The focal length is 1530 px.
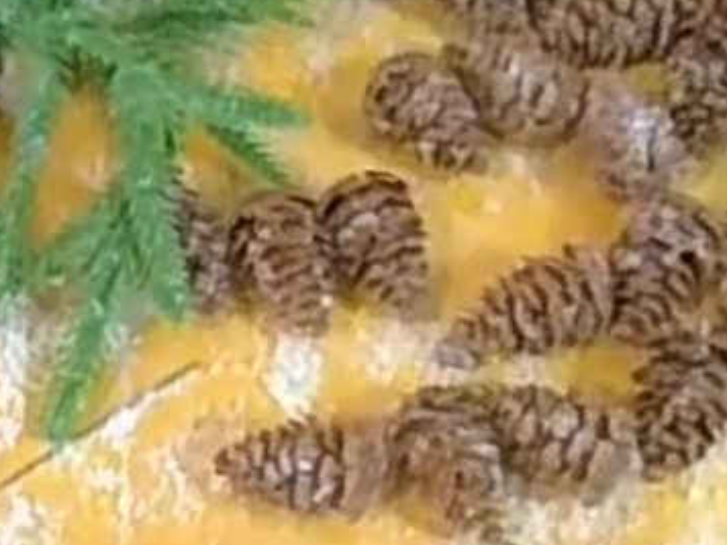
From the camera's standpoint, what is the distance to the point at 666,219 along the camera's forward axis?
1.172 feet

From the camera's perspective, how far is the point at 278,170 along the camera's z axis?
1.236ft

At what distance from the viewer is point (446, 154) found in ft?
1.225

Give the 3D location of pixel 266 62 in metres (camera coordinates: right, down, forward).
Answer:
(-0.025, -0.054, 0.393)

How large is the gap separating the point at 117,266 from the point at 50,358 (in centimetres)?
3.0

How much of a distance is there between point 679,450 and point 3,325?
0.156 m

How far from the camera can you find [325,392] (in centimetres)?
35.3

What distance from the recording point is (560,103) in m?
0.373

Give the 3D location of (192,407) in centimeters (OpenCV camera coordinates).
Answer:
(-3.9, 3.1, 35.0)

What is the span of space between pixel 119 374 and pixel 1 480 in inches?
1.41

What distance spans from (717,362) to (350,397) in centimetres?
8.3

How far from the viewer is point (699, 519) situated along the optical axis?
344 millimetres

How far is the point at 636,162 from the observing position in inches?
14.32

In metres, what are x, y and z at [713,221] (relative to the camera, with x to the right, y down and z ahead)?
(0.082, -0.012, 0.362)

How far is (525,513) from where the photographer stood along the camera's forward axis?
342mm

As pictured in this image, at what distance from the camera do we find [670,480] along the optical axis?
34.6cm

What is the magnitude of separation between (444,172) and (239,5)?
65mm
